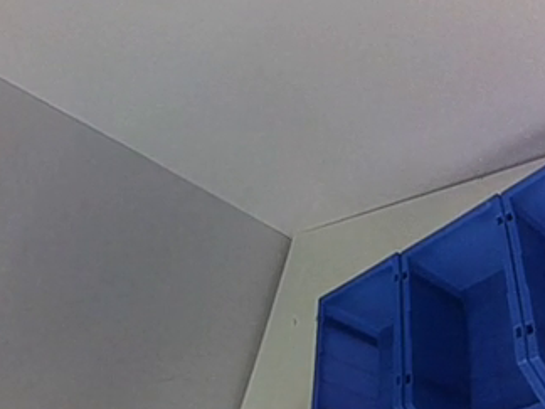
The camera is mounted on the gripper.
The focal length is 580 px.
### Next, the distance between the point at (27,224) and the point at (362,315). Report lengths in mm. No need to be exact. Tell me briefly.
I get 558mm.

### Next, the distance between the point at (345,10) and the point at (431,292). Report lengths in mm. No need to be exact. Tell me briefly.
I get 348mm.

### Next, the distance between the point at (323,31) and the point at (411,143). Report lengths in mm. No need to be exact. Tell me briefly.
I get 230mm.

